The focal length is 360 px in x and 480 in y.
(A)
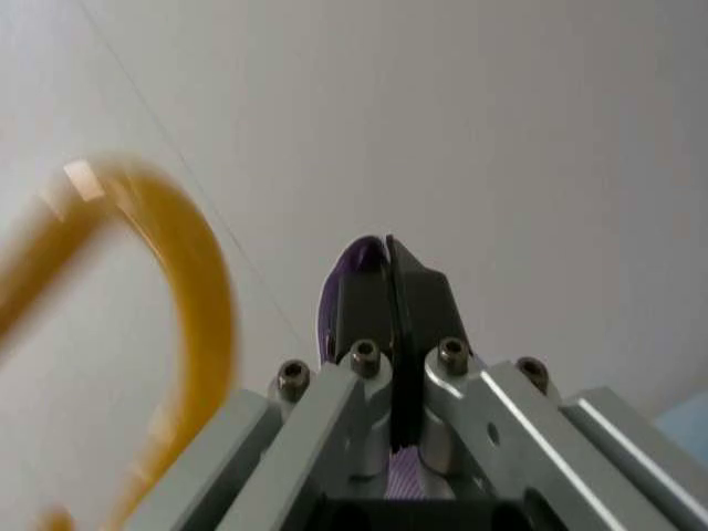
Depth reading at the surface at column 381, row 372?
4 inches
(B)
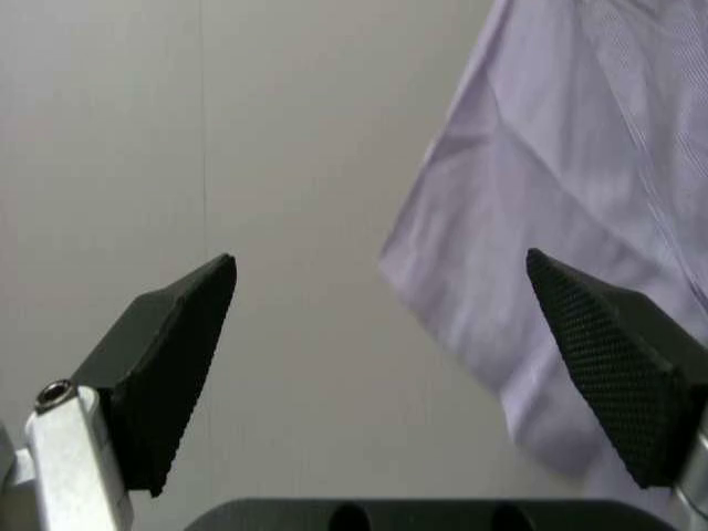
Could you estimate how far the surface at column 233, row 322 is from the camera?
27 inches
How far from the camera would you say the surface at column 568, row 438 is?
20 inches
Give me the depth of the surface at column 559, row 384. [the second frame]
20 inches
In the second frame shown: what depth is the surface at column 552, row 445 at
20 inches
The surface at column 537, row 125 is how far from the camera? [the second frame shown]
21 inches
